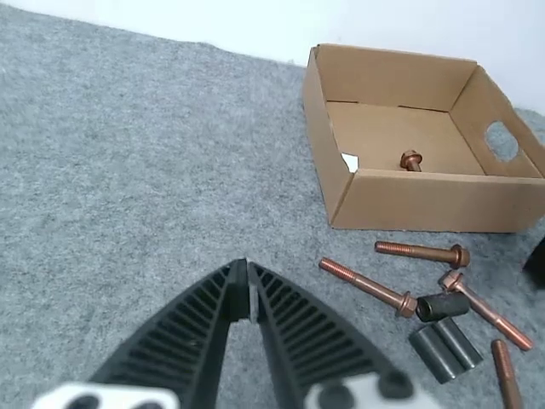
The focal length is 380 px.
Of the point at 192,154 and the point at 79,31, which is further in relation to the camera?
the point at 79,31

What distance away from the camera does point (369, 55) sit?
1.326 feet

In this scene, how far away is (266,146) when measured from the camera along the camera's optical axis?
0.375 meters

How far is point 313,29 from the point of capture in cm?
45.5

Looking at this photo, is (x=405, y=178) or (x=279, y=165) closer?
(x=405, y=178)

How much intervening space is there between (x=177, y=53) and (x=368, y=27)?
0.224 metres

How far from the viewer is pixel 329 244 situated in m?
0.312

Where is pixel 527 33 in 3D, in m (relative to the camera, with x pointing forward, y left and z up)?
(0.439, -0.294, 0.196)

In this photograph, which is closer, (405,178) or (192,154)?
(405,178)

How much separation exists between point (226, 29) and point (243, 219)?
0.886 ft

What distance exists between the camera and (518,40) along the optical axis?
0.446 m

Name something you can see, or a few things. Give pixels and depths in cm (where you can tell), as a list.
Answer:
- white label [349,162]
- cardboard box [410,200]: 30.0 cm

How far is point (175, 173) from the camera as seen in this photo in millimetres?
332

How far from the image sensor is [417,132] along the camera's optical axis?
0.429 metres

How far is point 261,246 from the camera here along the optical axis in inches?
11.77

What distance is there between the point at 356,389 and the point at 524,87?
54.6 centimetres

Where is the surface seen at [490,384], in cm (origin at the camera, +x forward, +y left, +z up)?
(26.1, -14.9, -12.2)

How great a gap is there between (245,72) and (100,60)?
157 mm
